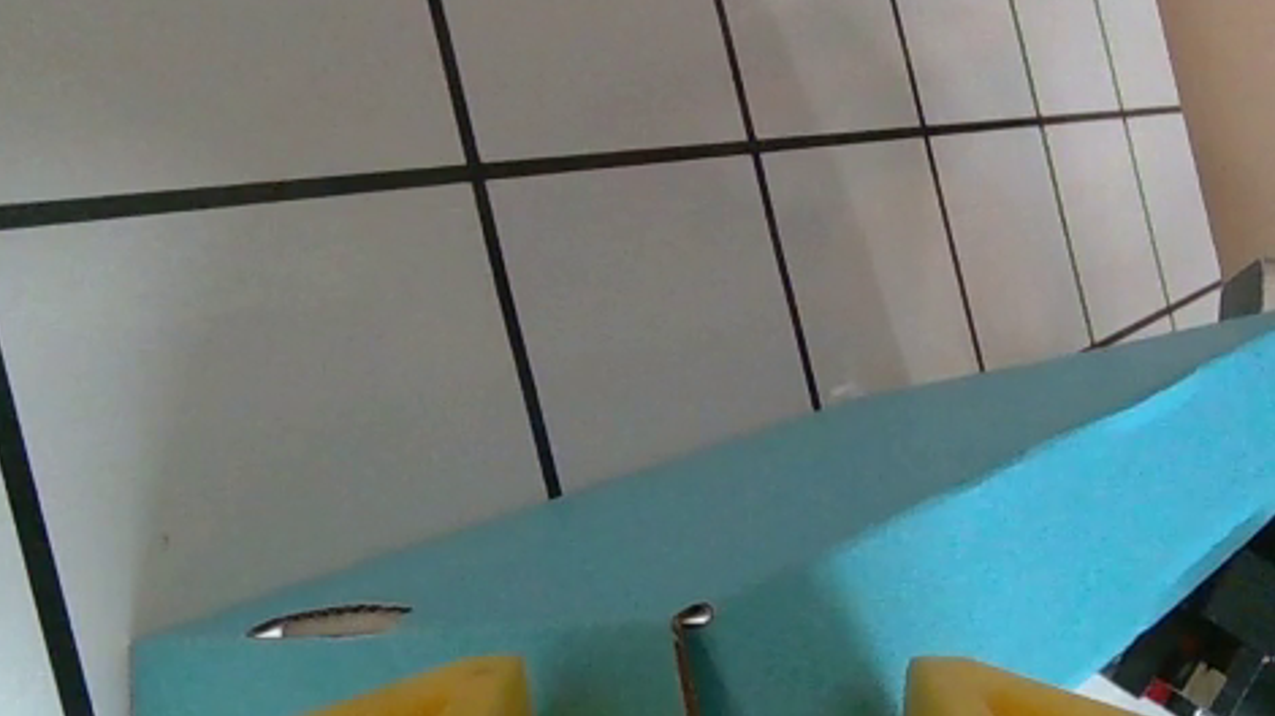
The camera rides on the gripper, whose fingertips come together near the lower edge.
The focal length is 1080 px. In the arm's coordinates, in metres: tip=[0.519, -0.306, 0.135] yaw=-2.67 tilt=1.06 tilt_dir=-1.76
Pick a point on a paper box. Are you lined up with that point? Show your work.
Paper box: at (720, 608)
Going straight down, the gripper lands at: (711, 705)
Offset right in the picture ≈ -0.008 m
Offset up in the picture ≈ 0.009 m
Picture right, in the arm's axes = (cos(yaw), sin(yaw)) = (cos(-2.67), sin(-2.67)) = (-0.891, -0.454)
Picture up, in the arm's axes = (-sin(yaw), cos(yaw)) = (0.454, -0.891)
Move = offset right * picture right + offset up * picture up = -0.008 * (-0.891, -0.454) + 0.009 * (0.454, -0.891) = (0.011, -0.004) m
Goal = tip + move = (0.519, -0.306) + (0.011, -0.004) = (0.530, -0.310) m
Distance to move = sqrt(0.011^2 + (-0.004)^2) = 0.012 m
Lined up (within 0.02 m)? 0.012 < 0.02, so yes
